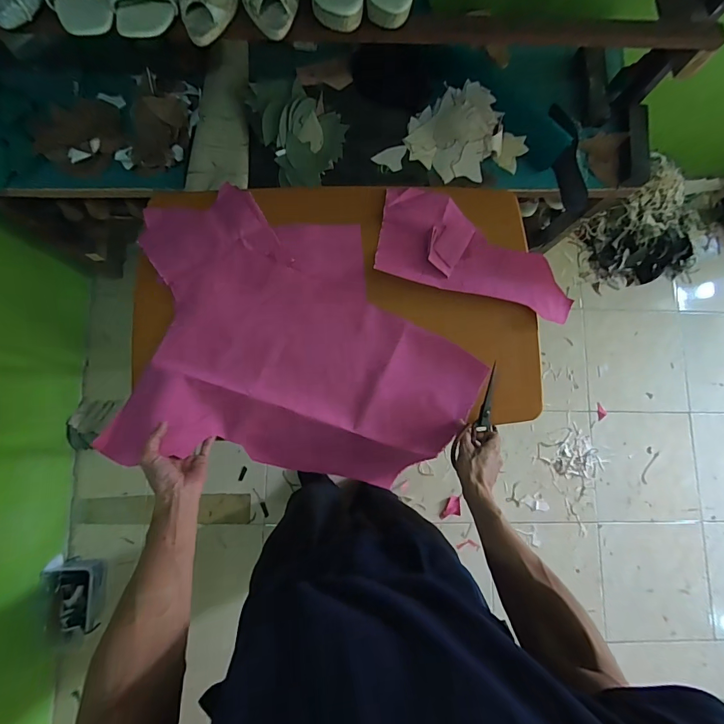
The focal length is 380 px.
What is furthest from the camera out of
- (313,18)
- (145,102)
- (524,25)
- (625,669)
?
(625,669)

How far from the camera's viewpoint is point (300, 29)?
64.3 cm

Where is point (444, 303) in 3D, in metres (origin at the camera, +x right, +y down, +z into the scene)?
(0.159, -0.113, 0.737)

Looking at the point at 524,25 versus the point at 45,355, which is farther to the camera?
the point at 45,355

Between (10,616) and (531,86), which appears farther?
(10,616)

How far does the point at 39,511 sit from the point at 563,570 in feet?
5.78

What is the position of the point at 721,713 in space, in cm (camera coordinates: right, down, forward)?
(26.5, 25.9, 28.3)

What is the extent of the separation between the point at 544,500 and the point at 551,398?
1.254 feet

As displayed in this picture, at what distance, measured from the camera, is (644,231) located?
154.3 centimetres

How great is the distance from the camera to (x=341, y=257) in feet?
2.36

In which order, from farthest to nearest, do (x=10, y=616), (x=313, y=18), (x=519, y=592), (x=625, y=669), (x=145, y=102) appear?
(x=625, y=669), (x=10, y=616), (x=145, y=102), (x=313, y=18), (x=519, y=592)

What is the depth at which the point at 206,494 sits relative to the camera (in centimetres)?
134.7

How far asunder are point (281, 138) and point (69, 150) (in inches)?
17.28

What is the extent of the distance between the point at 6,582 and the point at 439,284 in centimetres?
139.1

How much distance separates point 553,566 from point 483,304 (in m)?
1.18

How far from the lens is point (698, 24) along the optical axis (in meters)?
0.70

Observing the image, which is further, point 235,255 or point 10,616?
point 10,616

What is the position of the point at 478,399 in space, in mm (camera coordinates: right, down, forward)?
(212, 67, 698)

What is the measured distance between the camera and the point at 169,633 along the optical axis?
1.222 ft

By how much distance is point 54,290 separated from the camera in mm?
1193

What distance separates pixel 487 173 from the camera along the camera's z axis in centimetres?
90.8

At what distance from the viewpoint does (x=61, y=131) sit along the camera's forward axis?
78.6cm

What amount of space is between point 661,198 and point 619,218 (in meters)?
0.20
